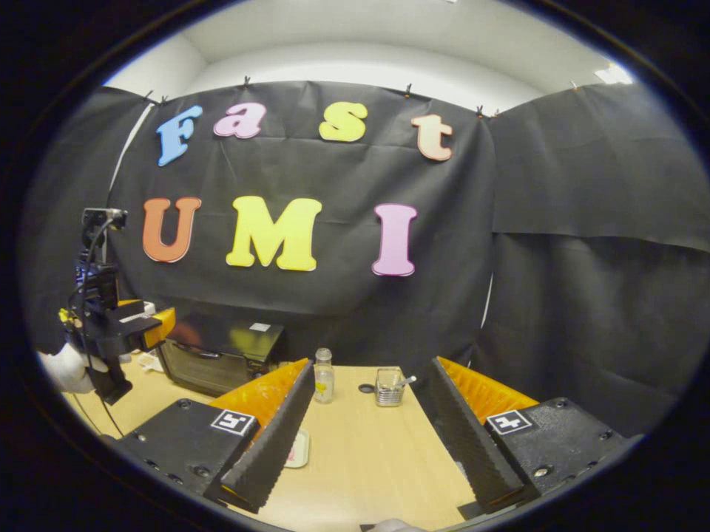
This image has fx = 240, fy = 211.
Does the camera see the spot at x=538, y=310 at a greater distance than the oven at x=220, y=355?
Yes.
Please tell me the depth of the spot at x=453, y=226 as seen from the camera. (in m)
0.957 metres.
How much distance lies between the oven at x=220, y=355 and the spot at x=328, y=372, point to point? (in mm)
282 millimetres.
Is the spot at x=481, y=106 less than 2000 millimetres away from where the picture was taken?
Yes.
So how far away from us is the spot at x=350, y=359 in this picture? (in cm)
91.0 centimetres.
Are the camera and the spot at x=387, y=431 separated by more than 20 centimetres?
Yes.
